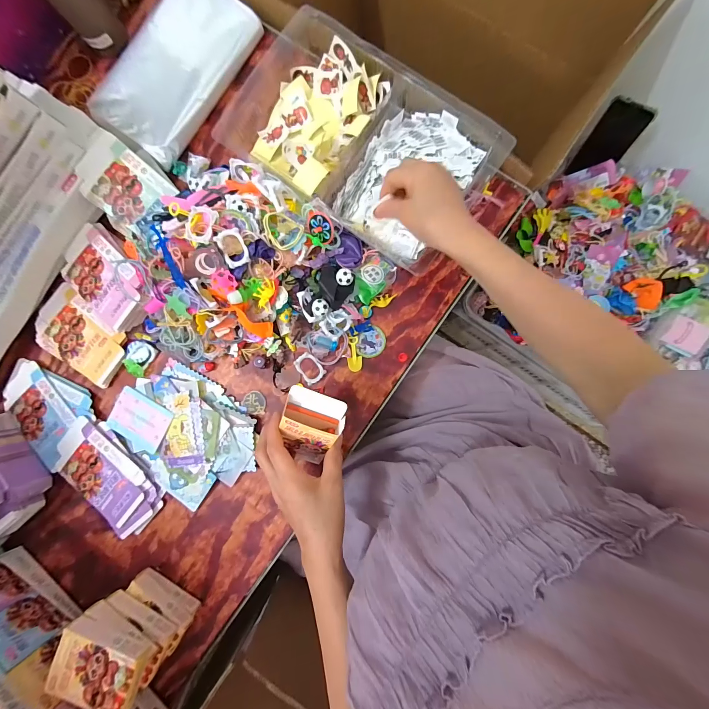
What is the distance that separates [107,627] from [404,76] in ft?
2.45

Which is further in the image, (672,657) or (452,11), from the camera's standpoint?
(452,11)

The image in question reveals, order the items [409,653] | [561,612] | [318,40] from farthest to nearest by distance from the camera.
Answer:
[318,40], [409,653], [561,612]

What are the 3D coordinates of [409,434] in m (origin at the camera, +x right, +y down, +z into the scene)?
(0.082, 0.118, 0.467)

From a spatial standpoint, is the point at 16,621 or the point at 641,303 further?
the point at 641,303

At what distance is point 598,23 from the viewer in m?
0.47

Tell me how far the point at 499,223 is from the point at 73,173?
22.93 inches

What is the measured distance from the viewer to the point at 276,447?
1.127 feet

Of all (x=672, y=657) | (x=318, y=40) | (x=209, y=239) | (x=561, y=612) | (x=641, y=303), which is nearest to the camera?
(x=672, y=657)

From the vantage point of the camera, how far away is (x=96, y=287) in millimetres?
438

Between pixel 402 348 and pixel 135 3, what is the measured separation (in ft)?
2.18

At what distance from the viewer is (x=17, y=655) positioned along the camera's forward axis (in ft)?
1.20

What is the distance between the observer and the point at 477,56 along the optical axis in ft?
1.90

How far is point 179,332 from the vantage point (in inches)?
16.58

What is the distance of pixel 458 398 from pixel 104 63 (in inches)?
29.01

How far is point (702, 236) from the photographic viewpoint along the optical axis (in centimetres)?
58.4

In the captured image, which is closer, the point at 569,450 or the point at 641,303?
the point at 569,450

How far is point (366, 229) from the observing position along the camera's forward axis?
0.41m

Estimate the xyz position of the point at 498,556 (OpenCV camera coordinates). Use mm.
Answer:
(97, 136, 211)

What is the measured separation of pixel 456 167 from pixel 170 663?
77.9cm

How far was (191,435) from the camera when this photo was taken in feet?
1.41

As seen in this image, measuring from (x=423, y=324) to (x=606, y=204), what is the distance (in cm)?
47.1

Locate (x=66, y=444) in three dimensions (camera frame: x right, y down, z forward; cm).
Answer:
(-41.0, 12.8, 44.6)
